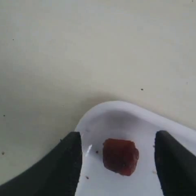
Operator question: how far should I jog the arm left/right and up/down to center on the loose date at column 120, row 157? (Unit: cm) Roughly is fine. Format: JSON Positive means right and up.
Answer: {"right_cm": 0, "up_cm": -1}
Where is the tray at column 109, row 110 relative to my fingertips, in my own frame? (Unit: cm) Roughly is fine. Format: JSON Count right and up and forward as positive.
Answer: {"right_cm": -1, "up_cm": 1, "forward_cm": 3}
